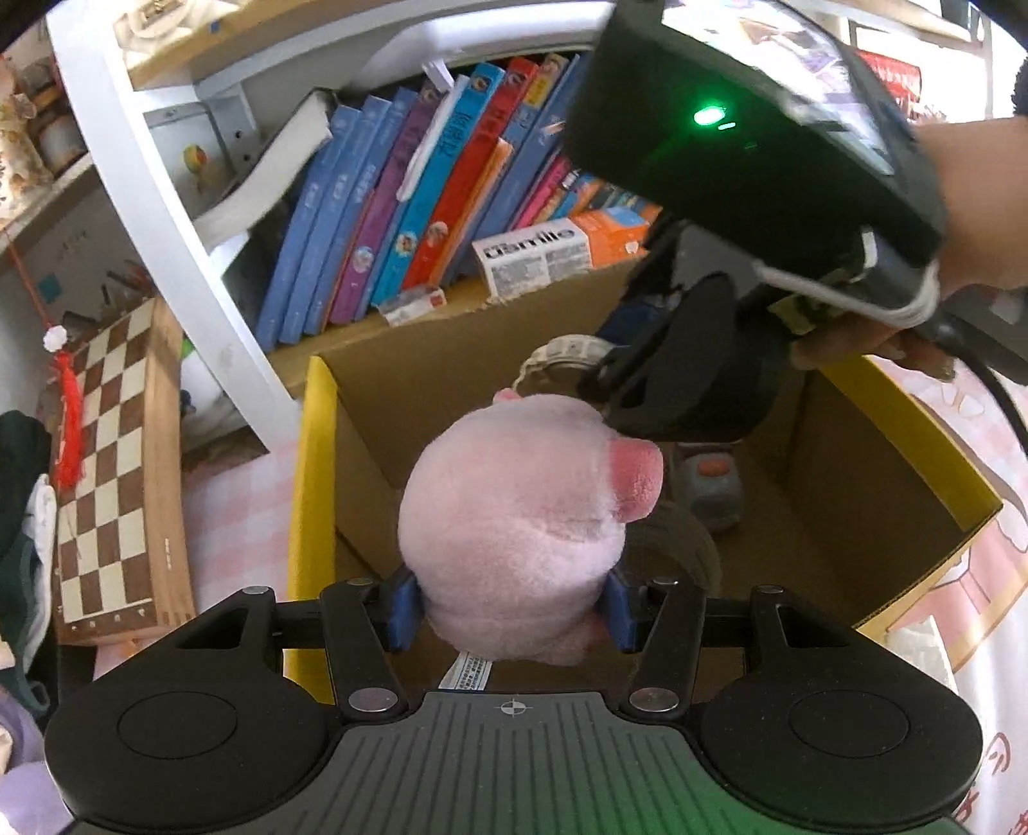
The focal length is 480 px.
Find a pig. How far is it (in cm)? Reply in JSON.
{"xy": [514, 508], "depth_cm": 10.7}
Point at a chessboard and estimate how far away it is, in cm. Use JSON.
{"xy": [112, 463], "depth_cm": 26.1}
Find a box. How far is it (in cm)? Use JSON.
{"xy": [899, 412], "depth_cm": 14.1}
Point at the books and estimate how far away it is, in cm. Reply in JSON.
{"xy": [410, 193], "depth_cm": 34.5}
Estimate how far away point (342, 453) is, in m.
0.228
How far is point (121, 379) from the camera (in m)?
0.284
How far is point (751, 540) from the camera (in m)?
0.233
